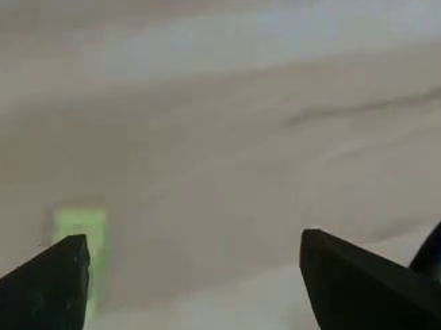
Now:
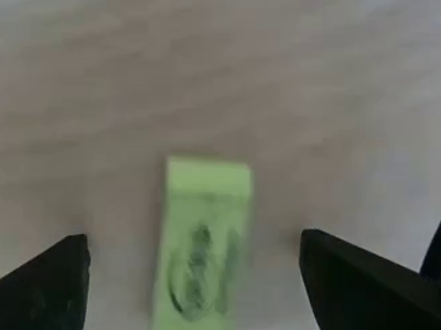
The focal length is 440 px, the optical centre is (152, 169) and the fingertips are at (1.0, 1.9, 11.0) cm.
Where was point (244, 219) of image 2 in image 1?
[102, 243]
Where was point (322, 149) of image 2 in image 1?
[144, 200]
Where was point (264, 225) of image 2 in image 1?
[116, 246]
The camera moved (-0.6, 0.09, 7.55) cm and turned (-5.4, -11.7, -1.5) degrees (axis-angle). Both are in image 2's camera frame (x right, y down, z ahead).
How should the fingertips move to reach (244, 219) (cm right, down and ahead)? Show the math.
Match in image 1: (102, 243)
Lens distortion: small
Corrected for the turn = (102, 243) rotated by (5.4, 11.7, 1.5) degrees = (191, 200)
Shift in x = 191 - 244 = -53 px
Pixels from centre = 191 - 152 = 39 px
Depth = (focal length * move right - pixels from centre * move ahead) / shift = (440 * (-0.6) - 39 * 7.55) / (-53) = (-264 - 294.45) / (-53) = -558.45 / (-53) = 10.5 cm
Right of the camera = (x - centre x) * depth / focal length = (244 - 152) * 10.5 / 440 = 2.2 cm
Down from the camera = (y - centre y) * depth / focal length = (219 - 169) * 10.5 / 440 = 1.2 cm
Offset = (right, down, depth) - fingertips = (2.2, 1.2, 10.5) - (1.0, 1.9, 11.0) = (1.2, -0.7, -0.5) cm
Between the fingers? yes
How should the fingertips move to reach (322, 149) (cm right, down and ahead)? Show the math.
Match in image 1: (144, 200)
Lens distortion: small
Corrected for the turn = (144, 200) rotated by (5.4, 11.7, 1.5) degrees = (235, 159)
Shift in x = 235 - 322 = -87 px
Pixels from centre = 235 - 152 = 83 px
Depth = (focal length * move right - pixels from centre * move ahead) / shift = (440 * (-0.6) - 83 * 7.55) / (-87) = (-264 - 626.65) / (-87) = -890.65 / (-87) = 10.2 cm
Right of the camera = (x - centre x) * depth / focal length = (322 - 152) * 10.2 / 440 = 3.9 cm
Down from the camera = (y - centre y) * depth / focal length = (149 - 169) * 10.2 / 440 = -0.5 cm
Offset = (right, down, depth) - fingertips = (3.9, -0.5, 10.2) - (1.0, 1.9, 11.0) = (2.9, -2.4, -0.8) cm
Between the fingers? no
